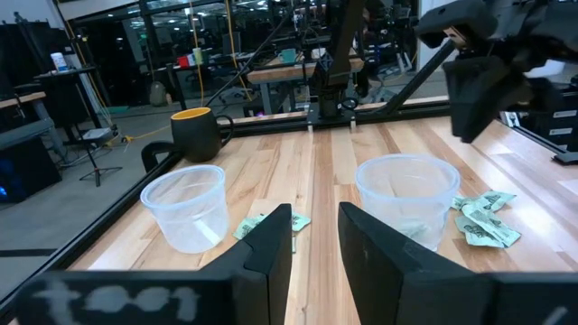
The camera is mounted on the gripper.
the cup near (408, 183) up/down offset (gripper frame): Down 7.5cm.
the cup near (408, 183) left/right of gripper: Right.
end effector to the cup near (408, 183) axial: 20.6cm.
